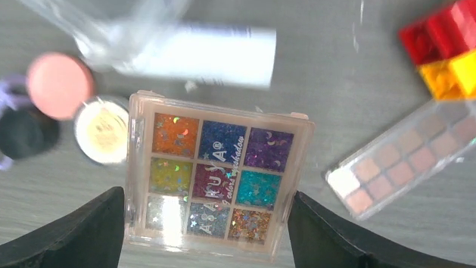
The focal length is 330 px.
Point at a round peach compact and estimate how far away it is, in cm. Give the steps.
Pixel: (60, 76)
Edges: (33, 61), (81, 105)
Span in the image = sqrt((81 - 33)^2 + (105 - 61)^2) = 65 px
Real span: about 5.4 cm
Distance = focal length * real span / span in the image = 330 * 5.4 / 65 = 27.4 cm
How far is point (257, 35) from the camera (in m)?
0.240
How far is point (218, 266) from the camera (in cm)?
32.3
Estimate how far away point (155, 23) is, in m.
0.238
